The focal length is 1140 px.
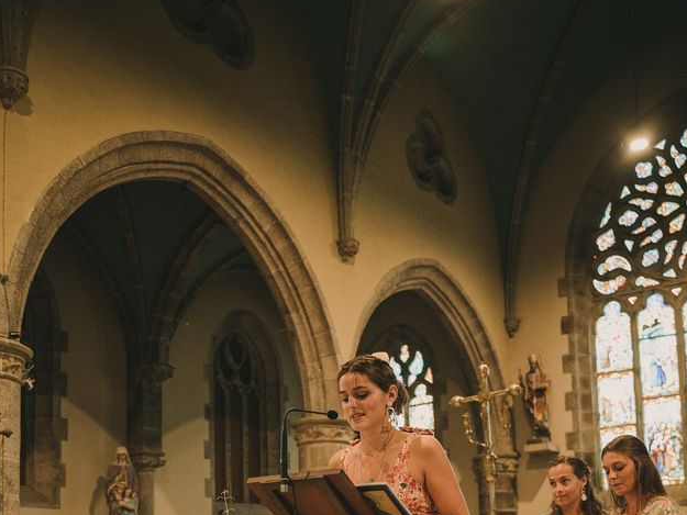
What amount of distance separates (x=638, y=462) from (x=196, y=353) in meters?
10.2

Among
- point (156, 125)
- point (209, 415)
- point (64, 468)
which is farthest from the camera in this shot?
point (209, 415)

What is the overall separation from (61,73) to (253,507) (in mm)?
6994

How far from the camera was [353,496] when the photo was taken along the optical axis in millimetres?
3158

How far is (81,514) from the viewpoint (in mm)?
12206

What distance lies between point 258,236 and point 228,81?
5.09 ft

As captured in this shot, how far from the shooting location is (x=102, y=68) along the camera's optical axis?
976cm

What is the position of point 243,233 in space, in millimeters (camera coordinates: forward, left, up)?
(11321, 990, 239)

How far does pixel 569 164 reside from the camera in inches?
605

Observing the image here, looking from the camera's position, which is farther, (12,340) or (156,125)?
(156,125)

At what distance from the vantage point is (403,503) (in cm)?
340

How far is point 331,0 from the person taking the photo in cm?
1220

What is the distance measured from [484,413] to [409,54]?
13.4 feet

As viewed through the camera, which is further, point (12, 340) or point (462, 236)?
point (462, 236)

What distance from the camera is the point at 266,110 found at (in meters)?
11.7

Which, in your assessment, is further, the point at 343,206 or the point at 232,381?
the point at 232,381

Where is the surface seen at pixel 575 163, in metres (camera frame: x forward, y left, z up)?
(15.33, -3.11, 1.27)

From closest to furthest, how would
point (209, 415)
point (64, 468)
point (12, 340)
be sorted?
point (12, 340) < point (64, 468) < point (209, 415)

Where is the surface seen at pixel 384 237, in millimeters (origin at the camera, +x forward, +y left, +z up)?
(13124, -467, 227)

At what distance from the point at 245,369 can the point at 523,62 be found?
550 cm

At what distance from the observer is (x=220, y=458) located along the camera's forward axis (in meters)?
14.5

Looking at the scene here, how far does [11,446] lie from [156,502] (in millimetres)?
5345

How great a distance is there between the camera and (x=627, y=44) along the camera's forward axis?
14871 mm
